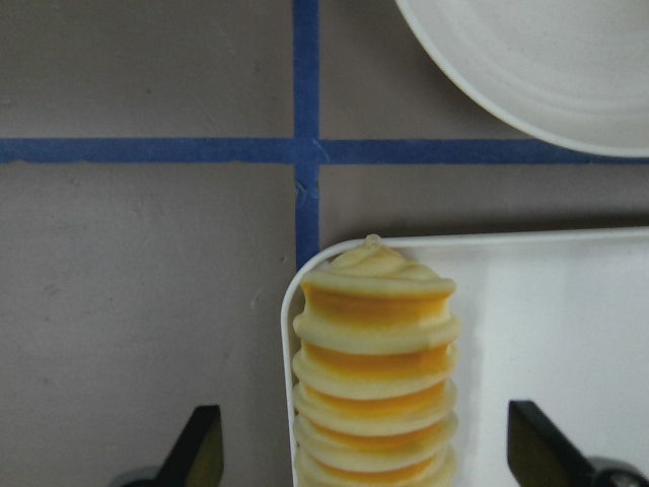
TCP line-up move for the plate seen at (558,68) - right: 0.075 meters; up: 0.121 meters
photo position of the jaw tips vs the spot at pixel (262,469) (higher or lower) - higher
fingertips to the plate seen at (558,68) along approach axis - 0.031 meters
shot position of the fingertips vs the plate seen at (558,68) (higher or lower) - lower
